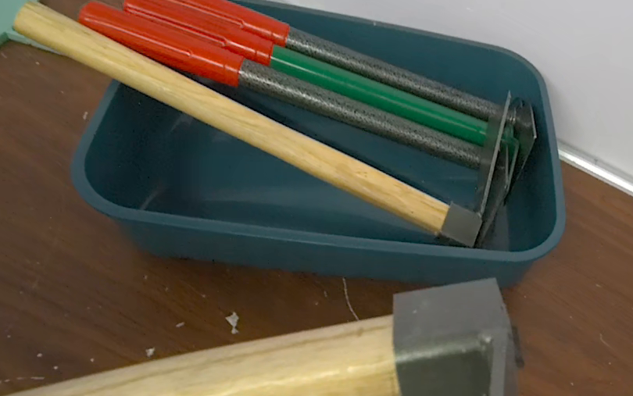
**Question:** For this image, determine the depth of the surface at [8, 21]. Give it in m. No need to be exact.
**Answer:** Approximately 0.65 meters.

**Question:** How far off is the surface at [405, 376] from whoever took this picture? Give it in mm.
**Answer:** About 117 millimeters.

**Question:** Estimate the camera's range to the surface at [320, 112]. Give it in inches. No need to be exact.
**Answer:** Somewhere near 19 inches.

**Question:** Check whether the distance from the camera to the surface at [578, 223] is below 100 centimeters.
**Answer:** yes

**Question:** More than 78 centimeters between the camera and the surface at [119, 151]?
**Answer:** no

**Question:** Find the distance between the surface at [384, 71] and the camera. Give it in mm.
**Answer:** It's about 509 millimeters away.

